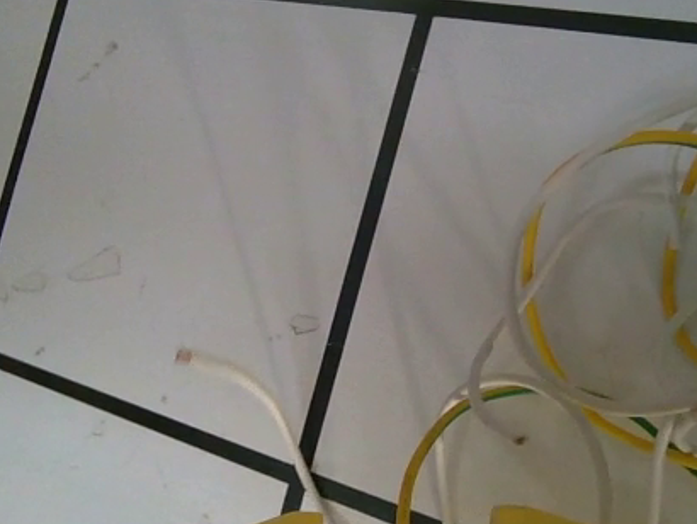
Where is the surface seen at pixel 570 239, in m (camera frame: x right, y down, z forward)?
(0.041, -0.004, 0.121)

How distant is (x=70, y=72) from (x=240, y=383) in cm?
9.4

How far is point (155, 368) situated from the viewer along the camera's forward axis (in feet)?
0.500

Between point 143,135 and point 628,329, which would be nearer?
point 628,329

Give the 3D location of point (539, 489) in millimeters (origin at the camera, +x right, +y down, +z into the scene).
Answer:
(34, 41, 117)

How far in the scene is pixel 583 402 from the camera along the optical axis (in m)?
0.116

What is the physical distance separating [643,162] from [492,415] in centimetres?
5.4

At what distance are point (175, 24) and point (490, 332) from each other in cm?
10.5

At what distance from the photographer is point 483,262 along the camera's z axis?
0.127 meters

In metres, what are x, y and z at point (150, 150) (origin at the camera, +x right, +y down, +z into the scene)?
(-0.046, -0.026, 0.163)

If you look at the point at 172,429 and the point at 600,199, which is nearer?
the point at 600,199

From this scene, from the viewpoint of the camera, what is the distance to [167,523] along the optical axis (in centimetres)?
14.5

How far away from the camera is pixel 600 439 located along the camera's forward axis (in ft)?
0.374

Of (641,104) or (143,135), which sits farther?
(143,135)

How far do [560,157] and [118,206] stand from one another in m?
0.102

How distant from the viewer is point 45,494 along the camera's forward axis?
0.159 metres

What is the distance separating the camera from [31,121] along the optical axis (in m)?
0.179

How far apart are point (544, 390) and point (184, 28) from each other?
0.117 m

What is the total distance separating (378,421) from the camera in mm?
130

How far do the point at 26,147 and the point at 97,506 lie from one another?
0.302 feet

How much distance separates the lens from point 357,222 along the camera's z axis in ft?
0.456
